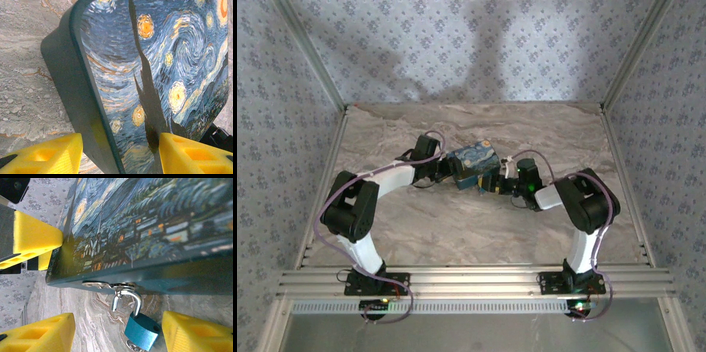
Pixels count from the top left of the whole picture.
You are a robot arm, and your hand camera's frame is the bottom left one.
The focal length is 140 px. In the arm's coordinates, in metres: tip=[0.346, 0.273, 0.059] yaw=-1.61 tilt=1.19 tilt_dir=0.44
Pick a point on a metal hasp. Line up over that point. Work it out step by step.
Metal hasp: at (109, 285)
Where the gripper would land: (139, 321)
Error right in the image ~ 0.009 m (as if seen from straight overhead; perspective puts the point's pixel left of the landing spot)
Error up in the image ~ 0.017 m
Image right, in the arm's axes = (cos(yaw), sin(yaw)) = (cos(-1.61), sin(-1.61)) = (-0.039, -0.999)
Image up, in the arm's axes = (-sin(yaw), cos(yaw)) = (0.999, -0.039)
Move = error right * image right + error up * image up = 0.009 * (-0.039, -0.999) + 0.017 * (0.999, -0.039) = (0.017, -0.010) m
Goal = tip + move = (0.346, 0.273) + (0.017, -0.010) = (0.363, 0.263) m
Distance to move = sqrt(0.017**2 + (-0.010)**2) = 0.01972 m
Lined up already (within 0.02 m)? 0.01972 < 0.02, so yes
